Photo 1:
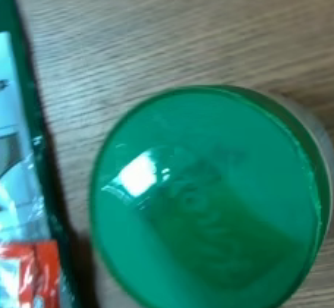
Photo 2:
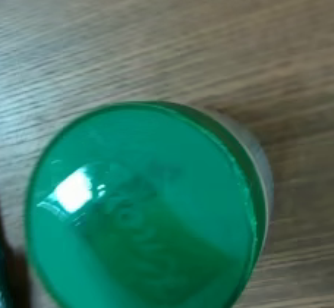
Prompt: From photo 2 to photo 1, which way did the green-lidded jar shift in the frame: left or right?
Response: Right

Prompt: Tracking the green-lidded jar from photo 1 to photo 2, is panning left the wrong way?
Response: No

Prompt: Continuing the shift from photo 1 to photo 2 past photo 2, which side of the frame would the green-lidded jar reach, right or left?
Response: Left

